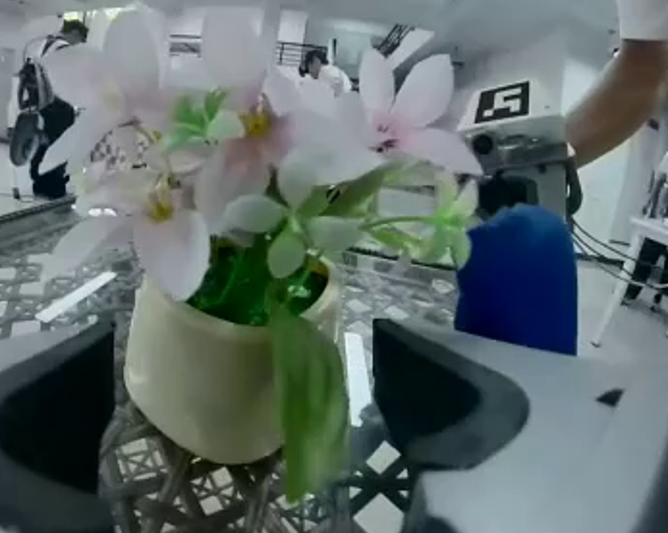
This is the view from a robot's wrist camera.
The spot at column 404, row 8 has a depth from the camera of 3.10m.
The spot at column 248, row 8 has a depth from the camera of 3.29m.
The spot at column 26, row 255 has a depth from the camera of 0.20m.
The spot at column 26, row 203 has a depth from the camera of 1.39m.
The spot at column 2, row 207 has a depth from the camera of 1.23m.
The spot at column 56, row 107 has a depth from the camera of 1.31m.
